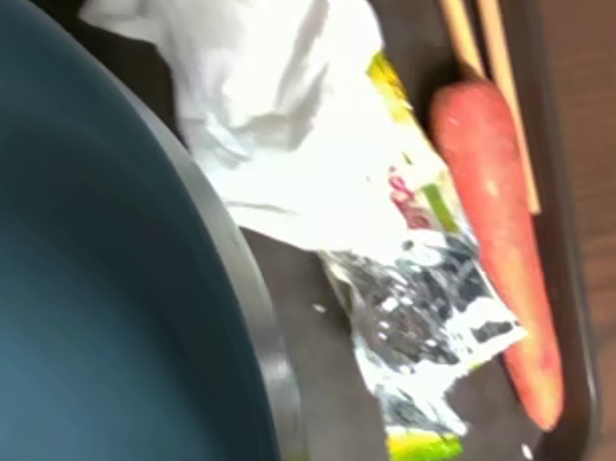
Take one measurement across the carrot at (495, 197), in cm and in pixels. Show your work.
Physical size: about 13.0 cm
Opposite edges: (459, 83), (561, 405)
Size in pixels = sqrt((561 - 459)^2 + (405 - 83)^2) = 338 px
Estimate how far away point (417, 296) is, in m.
0.220
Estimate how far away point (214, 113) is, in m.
0.210
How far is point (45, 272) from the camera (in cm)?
12.9
